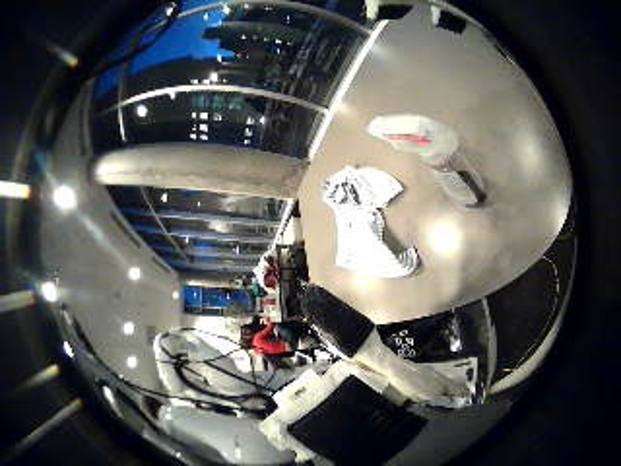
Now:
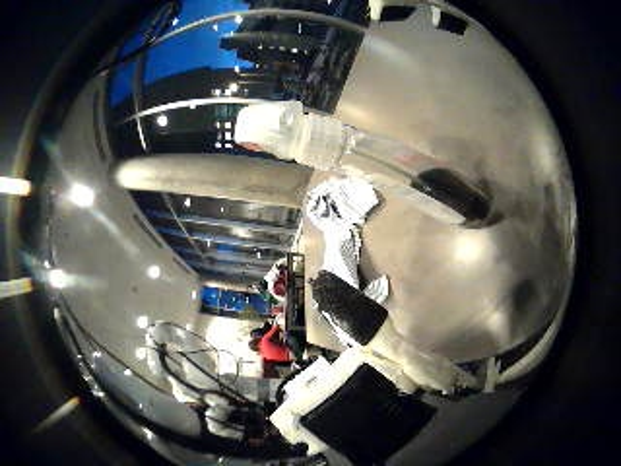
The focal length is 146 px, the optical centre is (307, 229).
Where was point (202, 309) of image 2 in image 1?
[185, 310]
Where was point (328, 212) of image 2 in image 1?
[347, 198]
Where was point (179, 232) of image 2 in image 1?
[157, 229]
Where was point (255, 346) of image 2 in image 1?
[246, 343]
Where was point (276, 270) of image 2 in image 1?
[265, 263]
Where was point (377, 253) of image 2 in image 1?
[402, 233]
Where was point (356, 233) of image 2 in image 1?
[379, 217]
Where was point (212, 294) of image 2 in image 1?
[193, 293]
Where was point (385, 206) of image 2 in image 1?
[407, 192]
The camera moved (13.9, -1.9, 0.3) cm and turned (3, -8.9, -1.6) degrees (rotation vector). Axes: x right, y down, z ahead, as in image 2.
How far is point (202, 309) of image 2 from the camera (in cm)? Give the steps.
Match in image 1: (185, 310)
Lens distortion: too large to triangulate
Depth ≈ 546.9 cm
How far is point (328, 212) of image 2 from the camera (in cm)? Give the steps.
Match in image 1: (347, 198)
Lens distortion: small
With the camera's turn undone = (347, 198) rotated by (-3, 8.9, 1.6) degrees = (373, 206)
Disparity in x = 373 − 328 = 45 px
Pixels from centre = 373 − 307 = 66 px
Depth = (focal length × move right − pixels from centre × move ahead) / disparity = (146 × 13.9 − 66 × 0.3) / 45 = (2029.4 − 19.8) / 45 = 2009.6 / 45 = 44.7 cm
